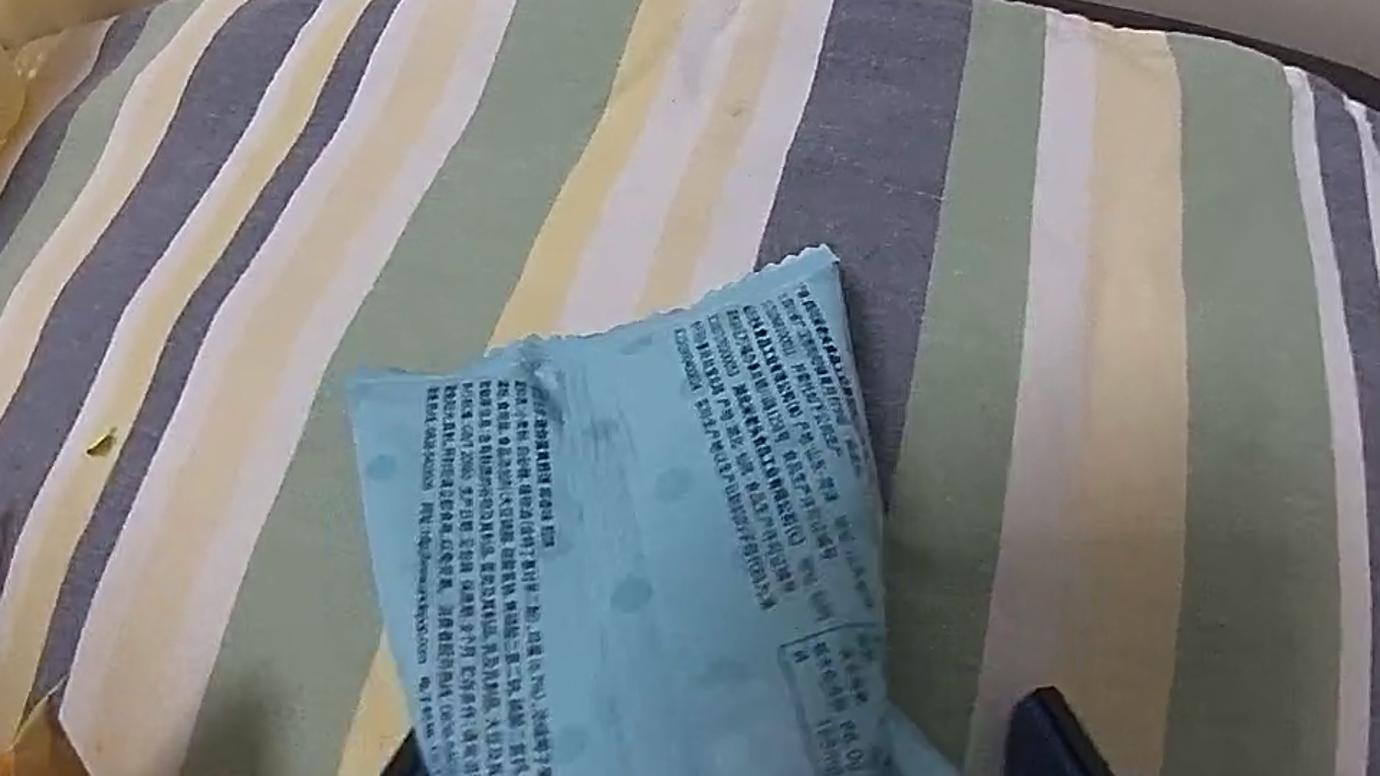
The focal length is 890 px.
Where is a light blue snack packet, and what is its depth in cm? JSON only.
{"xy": [632, 531], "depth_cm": 11.0}
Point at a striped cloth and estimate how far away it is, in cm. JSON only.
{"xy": [1264, 441], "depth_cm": 13.8}
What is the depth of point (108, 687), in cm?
12.7
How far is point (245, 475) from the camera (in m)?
0.143
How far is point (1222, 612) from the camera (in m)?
0.127
